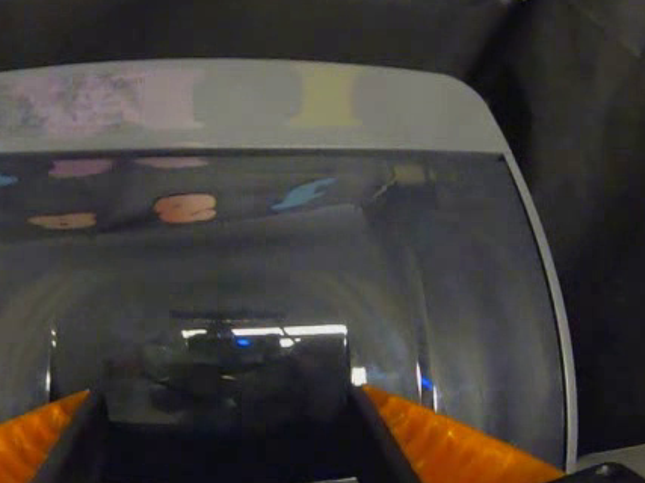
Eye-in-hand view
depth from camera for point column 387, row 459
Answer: 4.7 inches
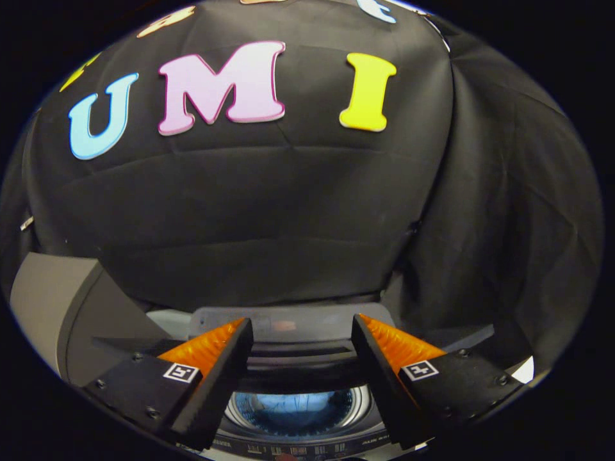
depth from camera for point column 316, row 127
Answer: 17.0 inches
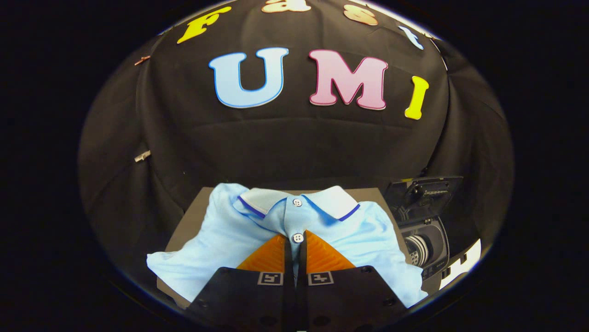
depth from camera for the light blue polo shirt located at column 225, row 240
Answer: 5.5 inches
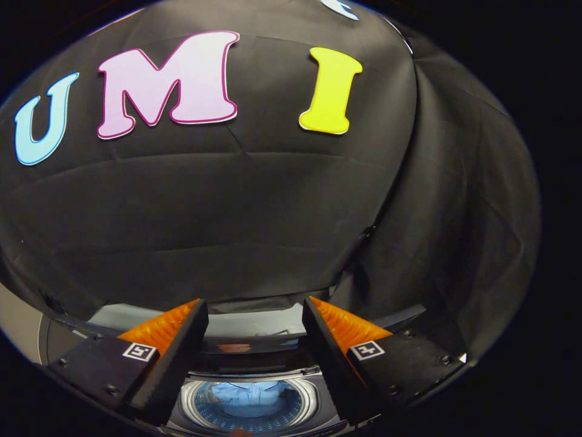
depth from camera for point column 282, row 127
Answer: 17.0 inches
